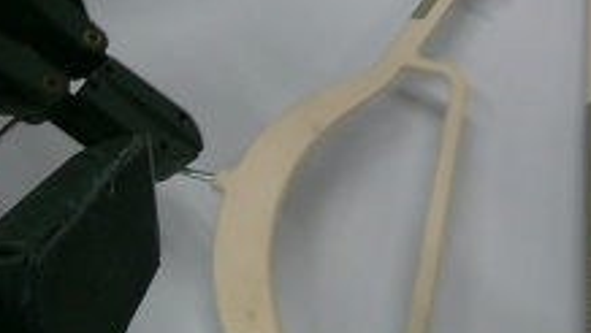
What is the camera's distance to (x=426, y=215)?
20.5cm

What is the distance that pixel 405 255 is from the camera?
197 millimetres

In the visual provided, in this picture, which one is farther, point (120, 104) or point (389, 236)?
point (389, 236)

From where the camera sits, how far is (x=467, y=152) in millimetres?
219

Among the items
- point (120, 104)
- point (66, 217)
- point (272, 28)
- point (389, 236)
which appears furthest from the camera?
point (272, 28)

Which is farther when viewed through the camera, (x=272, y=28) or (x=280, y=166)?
(x=272, y=28)

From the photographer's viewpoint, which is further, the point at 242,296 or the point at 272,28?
the point at 272,28

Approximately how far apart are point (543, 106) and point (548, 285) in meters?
0.078

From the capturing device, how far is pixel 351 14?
0.287 m

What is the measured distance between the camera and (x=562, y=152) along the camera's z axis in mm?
211

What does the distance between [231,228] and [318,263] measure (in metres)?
0.032

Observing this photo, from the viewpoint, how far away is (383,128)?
234 mm

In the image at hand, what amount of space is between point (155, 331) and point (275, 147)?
0.075 metres

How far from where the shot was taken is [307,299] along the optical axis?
0.194m

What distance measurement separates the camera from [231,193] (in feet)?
0.705

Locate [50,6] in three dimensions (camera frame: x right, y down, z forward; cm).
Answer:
(-7.2, -4.8, 17.7)

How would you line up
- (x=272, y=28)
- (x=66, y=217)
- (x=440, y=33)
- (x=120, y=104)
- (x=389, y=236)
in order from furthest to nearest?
(x=272, y=28) → (x=440, y=33) → (x=389, y=236) → (x=120, y=104) → (x=66, y=217)

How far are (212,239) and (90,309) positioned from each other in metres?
0.129

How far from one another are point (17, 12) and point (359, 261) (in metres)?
0.131

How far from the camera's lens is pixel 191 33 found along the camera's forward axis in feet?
0.988

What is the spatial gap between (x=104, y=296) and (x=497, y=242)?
144 millimetres

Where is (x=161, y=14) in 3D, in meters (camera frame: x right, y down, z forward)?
(-0.071, -0.082, 0.317)

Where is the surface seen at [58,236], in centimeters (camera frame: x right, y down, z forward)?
(-2.8, 0.8, 7.2)
